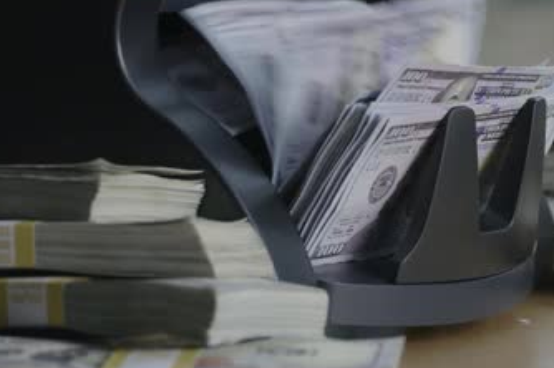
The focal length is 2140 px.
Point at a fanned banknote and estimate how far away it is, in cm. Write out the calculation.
Position in the image: (329, 57)
Endpoints: (239, 77), (481, 20)
Apparent span = sqrt((481 - 239)^2 + (77 - 20)^2) = 249 px
Real span ≈ 9.7 cm
Distance = focal length * real span / apparent span = 2140 * 9.7 / 249 = 83.4 cm
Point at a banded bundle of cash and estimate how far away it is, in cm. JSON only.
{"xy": [95, 305], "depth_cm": 75.1}
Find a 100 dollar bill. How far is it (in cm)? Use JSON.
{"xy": [395, 163], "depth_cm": 79.5}
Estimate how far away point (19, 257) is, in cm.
76.2
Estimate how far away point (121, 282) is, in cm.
74.8
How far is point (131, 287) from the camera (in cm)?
74.5
